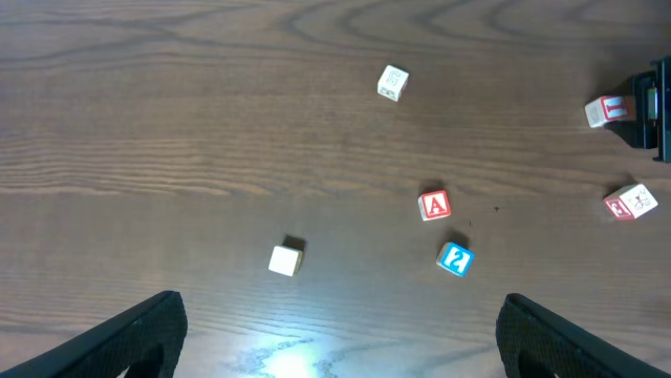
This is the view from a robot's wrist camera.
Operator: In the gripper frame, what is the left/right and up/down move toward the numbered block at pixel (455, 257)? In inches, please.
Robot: 5.4 in right; 6.8 in down
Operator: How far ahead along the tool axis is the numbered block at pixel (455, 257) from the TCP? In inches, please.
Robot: 9.8 in
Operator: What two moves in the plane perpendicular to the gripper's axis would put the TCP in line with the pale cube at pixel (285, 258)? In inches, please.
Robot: 2.5 in left; 7.3 in down
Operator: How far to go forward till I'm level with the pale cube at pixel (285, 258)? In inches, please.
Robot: 10.4 in
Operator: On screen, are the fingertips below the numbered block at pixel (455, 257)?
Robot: yes
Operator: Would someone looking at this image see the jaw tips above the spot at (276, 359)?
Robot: yes
